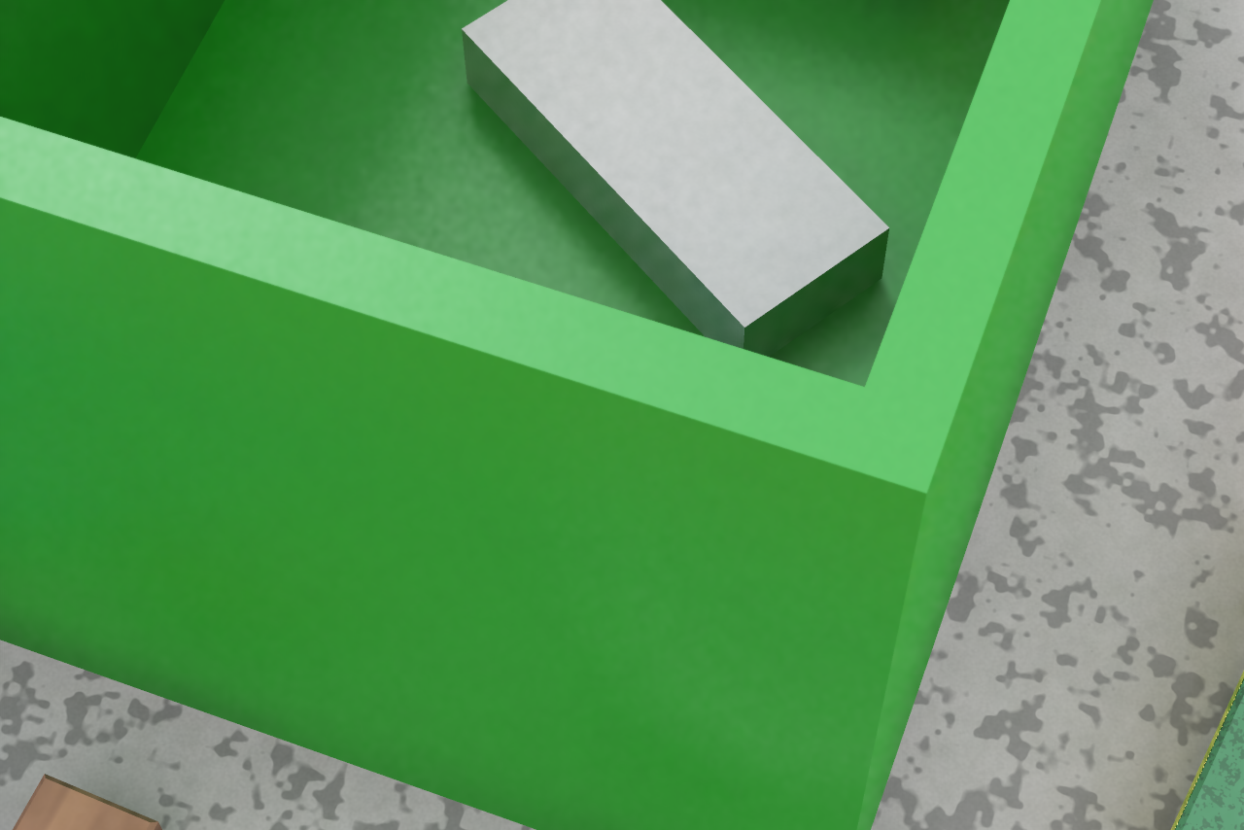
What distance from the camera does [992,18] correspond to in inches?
21.53

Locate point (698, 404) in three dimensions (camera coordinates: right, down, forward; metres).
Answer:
(0.009, -0.001, 0.309)

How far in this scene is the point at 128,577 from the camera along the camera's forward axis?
427 mm

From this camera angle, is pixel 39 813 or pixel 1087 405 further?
pixel 1087 405

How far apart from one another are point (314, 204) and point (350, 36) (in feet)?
0.143

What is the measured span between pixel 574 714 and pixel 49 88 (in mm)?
167

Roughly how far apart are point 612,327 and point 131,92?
233mm

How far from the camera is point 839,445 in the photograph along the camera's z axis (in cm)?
30.6

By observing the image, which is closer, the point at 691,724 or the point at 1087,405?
the point at 691,724

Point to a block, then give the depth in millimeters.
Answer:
[678, 164], 507 millimeters

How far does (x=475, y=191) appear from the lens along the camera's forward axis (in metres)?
0.526

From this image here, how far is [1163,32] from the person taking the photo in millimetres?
548

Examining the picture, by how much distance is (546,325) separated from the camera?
0.315m

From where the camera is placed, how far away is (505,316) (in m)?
0.316

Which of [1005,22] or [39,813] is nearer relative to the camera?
[1005,22]

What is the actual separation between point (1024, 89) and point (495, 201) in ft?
0.684

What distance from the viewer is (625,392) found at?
1.017 ft

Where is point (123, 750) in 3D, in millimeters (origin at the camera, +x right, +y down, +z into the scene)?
(-92, 62, 470)
